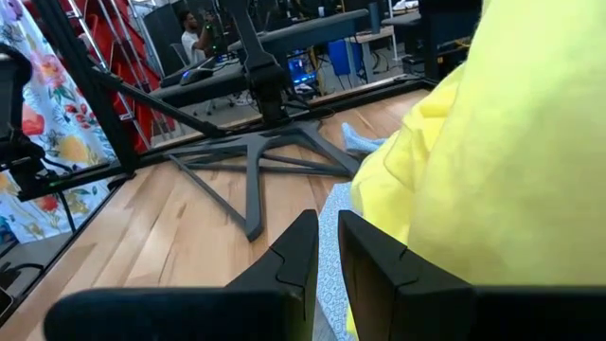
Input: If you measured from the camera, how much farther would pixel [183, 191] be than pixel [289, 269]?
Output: Approx. 18.0 inches.
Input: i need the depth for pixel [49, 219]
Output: Approx. 96.2 inches.
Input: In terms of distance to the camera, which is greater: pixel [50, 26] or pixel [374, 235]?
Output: Pixel [50, 26].
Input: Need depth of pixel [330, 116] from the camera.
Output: Approx. 27.1 inches.
